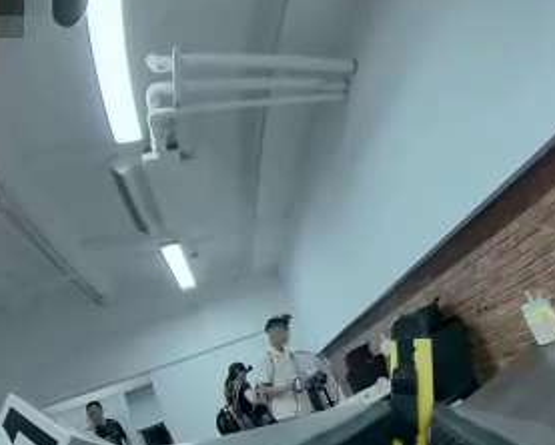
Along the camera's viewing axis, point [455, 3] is 1.11 m out.
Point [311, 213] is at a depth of 3.26 m.
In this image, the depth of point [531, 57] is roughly 0.81 m.
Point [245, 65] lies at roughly 1.94 m from the camera.
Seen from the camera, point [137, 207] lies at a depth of 2.65 m.
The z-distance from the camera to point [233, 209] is 3.83 m.
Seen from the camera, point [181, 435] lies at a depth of 3.93 m.
